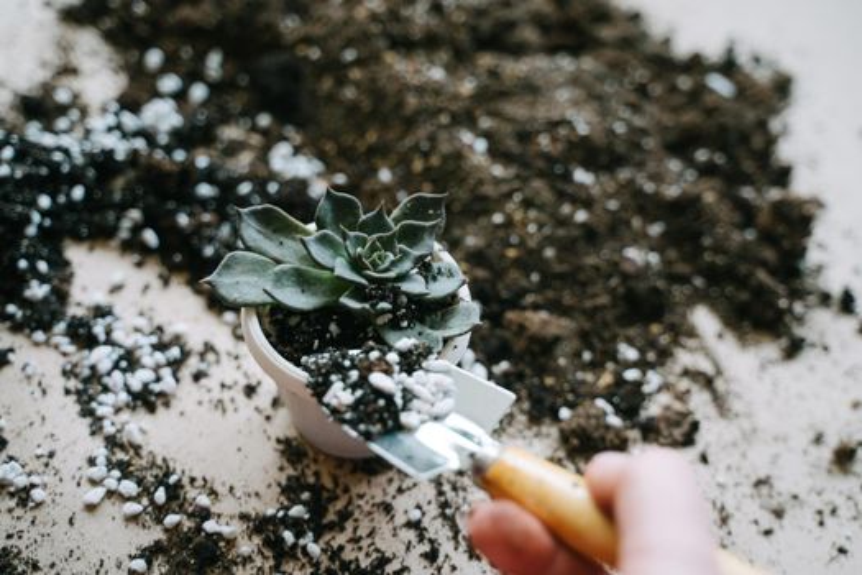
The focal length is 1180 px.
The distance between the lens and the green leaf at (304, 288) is 41 cm.
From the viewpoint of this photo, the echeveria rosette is 41 cm away.
